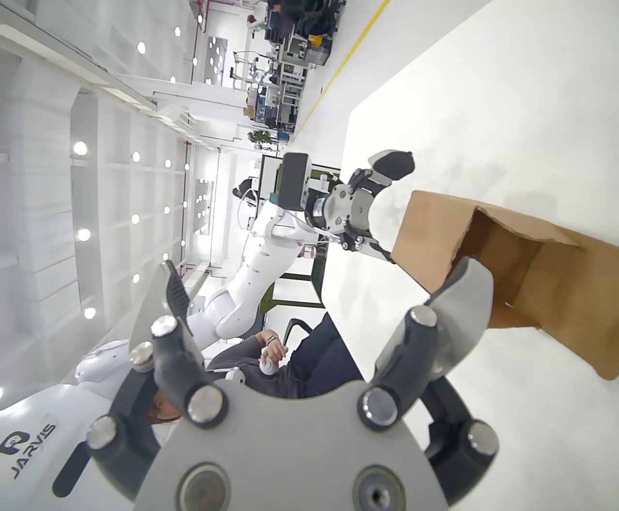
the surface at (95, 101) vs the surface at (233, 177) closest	The surface at (95, 101)
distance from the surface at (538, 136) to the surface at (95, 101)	586.5 centimetres
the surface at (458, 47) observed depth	27.4 centimetres
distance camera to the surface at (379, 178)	29.6 centimetres
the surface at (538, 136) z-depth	18.3 centimetres
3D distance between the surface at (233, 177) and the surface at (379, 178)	684.4 centimetres
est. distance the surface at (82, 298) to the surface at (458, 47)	603.3 centimetres
